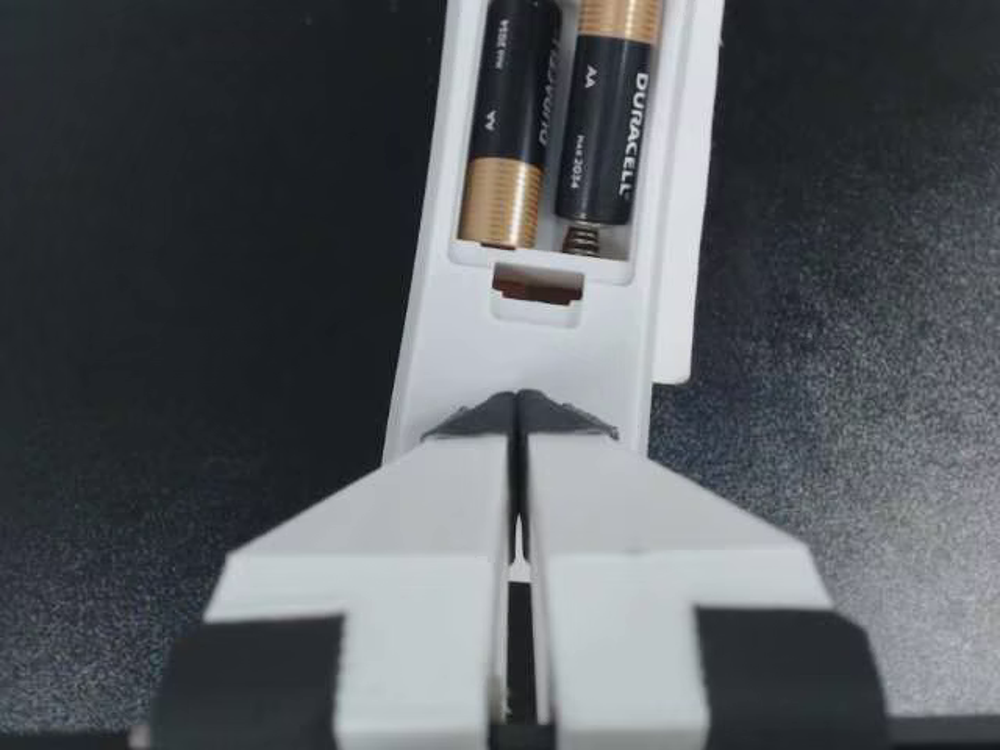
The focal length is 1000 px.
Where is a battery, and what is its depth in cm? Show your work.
Pixel: (519, 66)
Edge pixels: (474, 117), (550, 126)
Size in pixels = √((550 − 474)² + (126 − 117)²) = 77 px
Physical size ≈ 1.4 cm
Distance = focal length × physical size / size in pixels = 1000 × 1.4 / 77 = 18.2 cm
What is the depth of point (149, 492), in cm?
19.0
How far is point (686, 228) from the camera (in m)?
0.20
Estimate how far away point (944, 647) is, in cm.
19.2
